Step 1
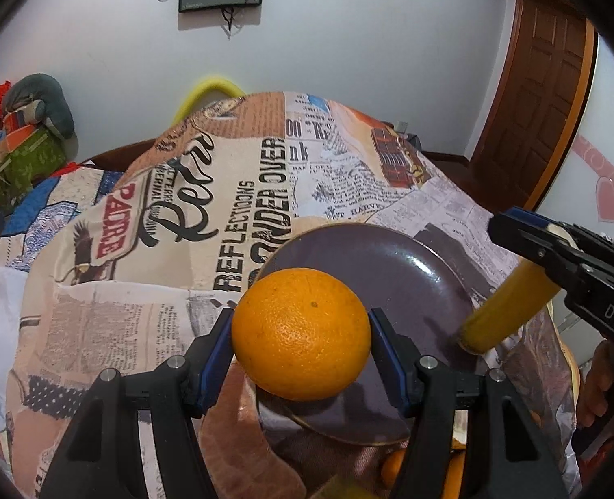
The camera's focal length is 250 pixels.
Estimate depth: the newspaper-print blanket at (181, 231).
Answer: Approximately 244mm
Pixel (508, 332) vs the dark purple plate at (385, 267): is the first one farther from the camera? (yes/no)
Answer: No
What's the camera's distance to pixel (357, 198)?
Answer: Approximately 315mm
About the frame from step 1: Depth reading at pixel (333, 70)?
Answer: Approximately 1155mm
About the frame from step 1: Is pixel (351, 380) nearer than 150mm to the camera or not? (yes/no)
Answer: Yes
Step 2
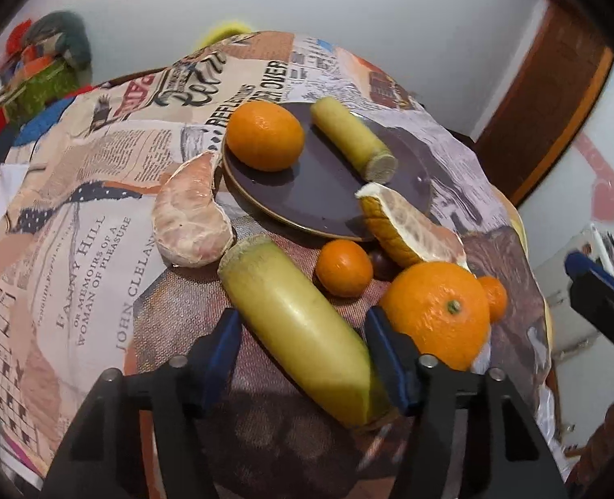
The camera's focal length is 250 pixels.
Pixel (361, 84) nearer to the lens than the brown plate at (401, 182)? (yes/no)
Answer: No
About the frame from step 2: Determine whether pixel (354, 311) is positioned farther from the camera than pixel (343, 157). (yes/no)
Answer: No
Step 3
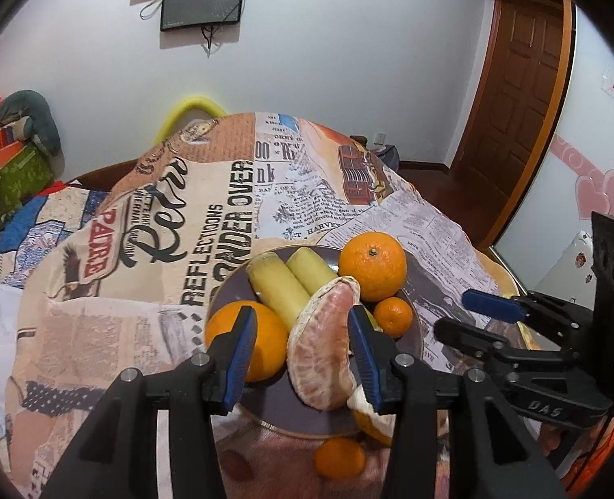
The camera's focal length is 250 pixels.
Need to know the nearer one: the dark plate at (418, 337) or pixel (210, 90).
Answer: The dark plate at (418, 337)
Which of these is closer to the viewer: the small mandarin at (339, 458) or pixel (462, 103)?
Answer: The small mandarin at (339, 458)
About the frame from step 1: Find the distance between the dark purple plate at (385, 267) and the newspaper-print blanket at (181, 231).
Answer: Approximately 210mm
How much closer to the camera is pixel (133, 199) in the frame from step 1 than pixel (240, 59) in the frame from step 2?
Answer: 127mm
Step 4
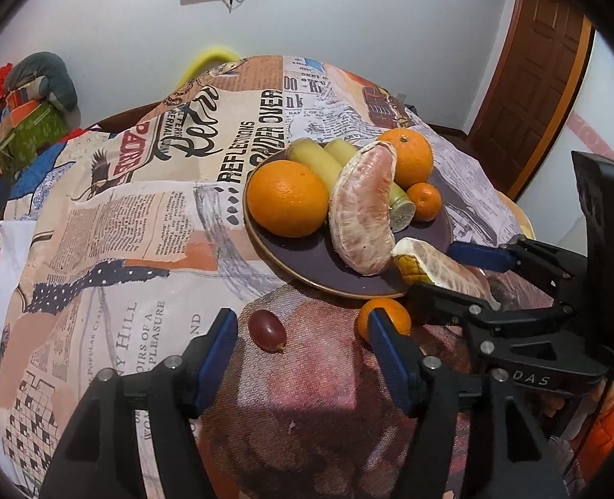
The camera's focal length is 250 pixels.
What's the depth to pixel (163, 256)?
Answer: Approximately 168mm
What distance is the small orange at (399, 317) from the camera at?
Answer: Approximately 138mm
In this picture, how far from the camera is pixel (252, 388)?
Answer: Approximately 123mm
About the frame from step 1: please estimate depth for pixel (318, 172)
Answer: Approximately 380mm
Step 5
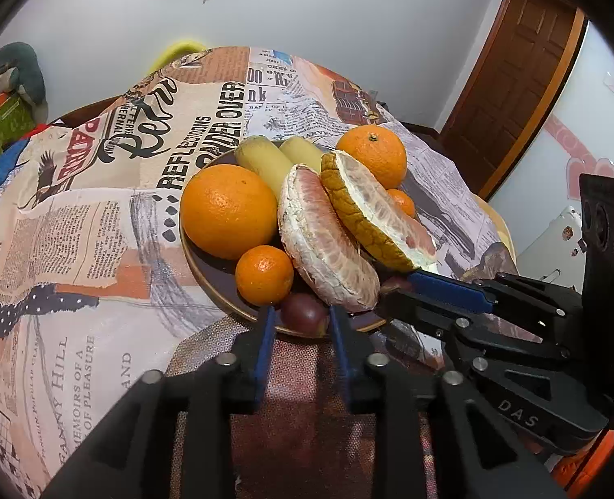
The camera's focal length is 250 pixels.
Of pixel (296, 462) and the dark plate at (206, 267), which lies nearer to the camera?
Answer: Pixel (296, 462)
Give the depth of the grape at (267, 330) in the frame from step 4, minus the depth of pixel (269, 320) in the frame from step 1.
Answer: 47mm
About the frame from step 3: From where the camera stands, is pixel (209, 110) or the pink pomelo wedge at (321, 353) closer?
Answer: The pink pomelo wedge at (321, 353)
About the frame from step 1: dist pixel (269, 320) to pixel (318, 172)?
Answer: Approximately 328mm
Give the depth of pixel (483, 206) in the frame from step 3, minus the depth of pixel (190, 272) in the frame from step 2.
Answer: 1603mm
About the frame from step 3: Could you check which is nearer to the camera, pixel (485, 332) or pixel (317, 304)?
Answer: Pixel (485, 332)
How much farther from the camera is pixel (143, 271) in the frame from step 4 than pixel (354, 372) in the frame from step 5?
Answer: 79mm
